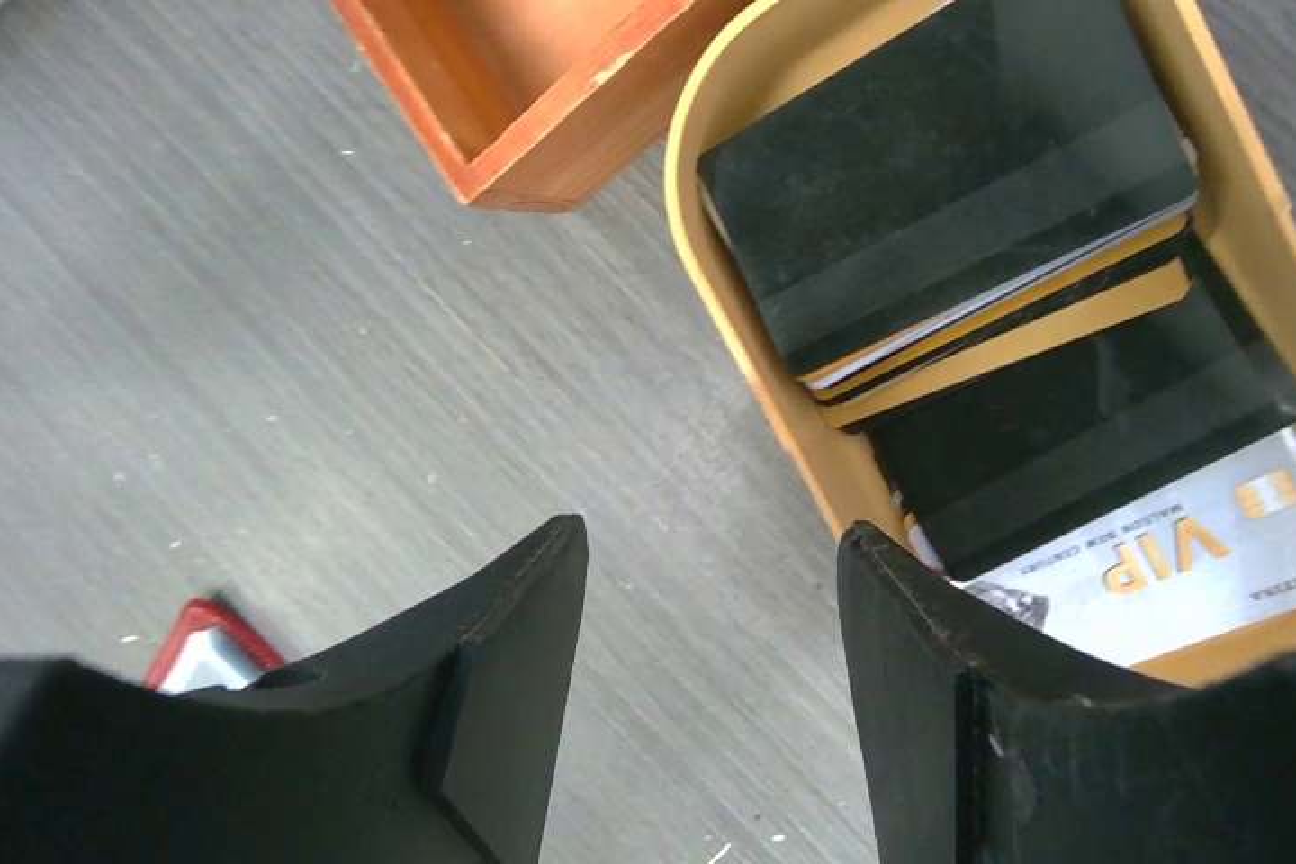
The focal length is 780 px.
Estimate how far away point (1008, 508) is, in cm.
18.2
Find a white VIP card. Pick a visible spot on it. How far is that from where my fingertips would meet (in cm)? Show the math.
Where the fingertips would meet: at (705, 536), depth ~ 14.9 cm
White VIP card: at (1226, 549), depth ~ 17.1 cm
Forward = object depth - fingertip depth = 17.1 - 14.9 = 2.2 cm
Right of the fingertips ~ 11.5 cm
Down from the fingertips ~ 0.6 cm
Straight-line distance = sqrt(forward**2 + right**2 + down**2) = sqrt(2.2**2 + 11.5**2 + 0.6**2) = 11.7 cm
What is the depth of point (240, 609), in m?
0.294
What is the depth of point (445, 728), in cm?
7.4
